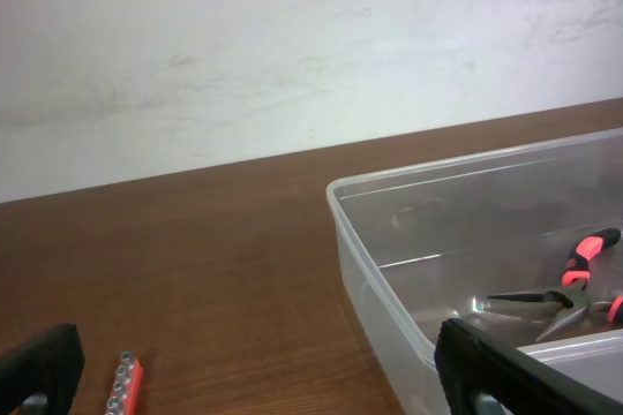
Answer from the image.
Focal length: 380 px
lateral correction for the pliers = Right.
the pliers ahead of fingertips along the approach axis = 0.154 m.
